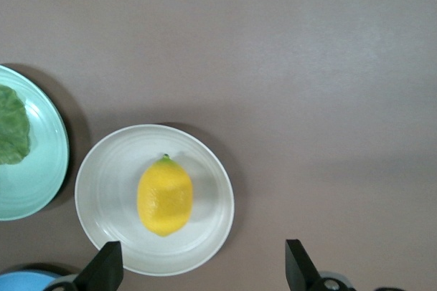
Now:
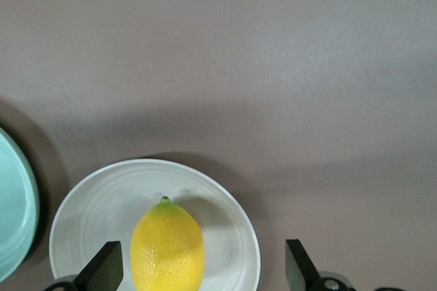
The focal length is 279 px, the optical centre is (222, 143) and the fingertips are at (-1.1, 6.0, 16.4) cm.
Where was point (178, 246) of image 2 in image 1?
[174, 187]
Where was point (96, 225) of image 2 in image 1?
[111, 174]
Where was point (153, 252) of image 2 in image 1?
[155, 190]
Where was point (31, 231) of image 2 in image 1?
[60, 176]
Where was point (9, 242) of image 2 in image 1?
[42, 184]
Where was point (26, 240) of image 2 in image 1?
[56, 183]
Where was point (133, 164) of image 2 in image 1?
[143, 128]
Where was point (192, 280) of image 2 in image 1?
[182, 214]
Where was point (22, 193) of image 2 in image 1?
[56, 147]
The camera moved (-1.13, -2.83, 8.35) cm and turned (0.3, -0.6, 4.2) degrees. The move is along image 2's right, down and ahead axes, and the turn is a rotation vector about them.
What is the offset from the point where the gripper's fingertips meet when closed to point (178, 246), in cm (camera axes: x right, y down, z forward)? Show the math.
Match in image 1: (174, 187)
Lens distortion: small
Corrected for the turn = (174, 187) rotated by (-0.3, 0.6, -4.2) degrees = (180, 192)
Shift in y = 192 − 246 = -54 px
Pixels from centre = 192 − 143 = 49 px
Depth = (focal length × move down − pixels from centre × move ahead) / shift = (279 × (-2.83) − 49 × 8.35) / (-54) = (-789.57 − 409.15) / (-54) = -1198.72 / (-54) = 22.2 cm
Right of the camera = (x − centre x) × depth / focal length = (178 − 222) × 22.2 / 279 = -3.5 cm
Down from the camera = (y − centre y) × depth / focal length = (246 − 143) × 22.2 / 279 = 8.2 cm
Offset = (right, down, depth) − fingertips = (-3.5, 8.2, 22.2) − (-1.1, 6.0, 16.4) = (-2.4, 2.2, 5.8) cm
Between the fingers? no
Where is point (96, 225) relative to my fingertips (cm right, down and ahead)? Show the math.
Match in image 1: (111, 174)
Lens distortion: small
Corrected for the turn = (111, 174) rotated by (-0.3, 0.6, -4.2) degrees = (117, 183)
Shift in y = 183 − 225 = -42 px
Pixels from centre = 183 − 143 = 40 px
Depth = (focal length × move down − pixels from centre × move ahead) / shift = (279 × (-2.83) − 40 × 8.35) / (-42) = (-789.57 − 334) / (-42) = -1123.57 / (-42) = 26.8 cm
Right of the camera ≈ -12.2 cm
Down from the camera ≈ 8.0 cm
Offset = (right, down, depth) − fingertips = (-12.2, 8.0, 26.8) − (-1.1, 6.0, 16.4) = (-11.1, 2.0, 10.4) cm
Between the fingers? no
